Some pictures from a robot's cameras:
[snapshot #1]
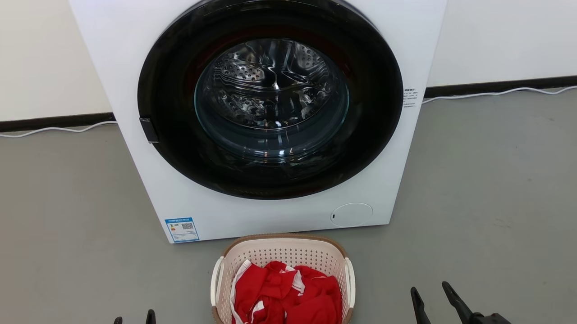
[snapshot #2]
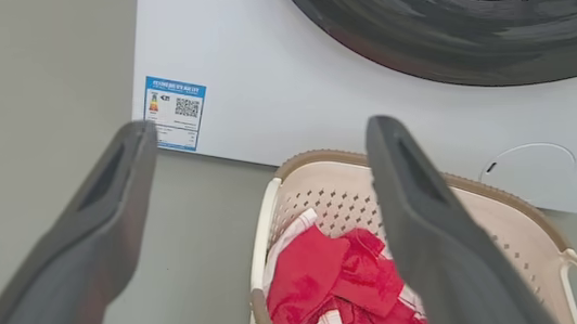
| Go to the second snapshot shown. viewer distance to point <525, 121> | 64.1cm |
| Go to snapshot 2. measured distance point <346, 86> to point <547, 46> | 21.4cm |
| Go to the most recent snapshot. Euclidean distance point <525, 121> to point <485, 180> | 10.9cm |
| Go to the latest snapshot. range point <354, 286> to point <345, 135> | 20.3cm |
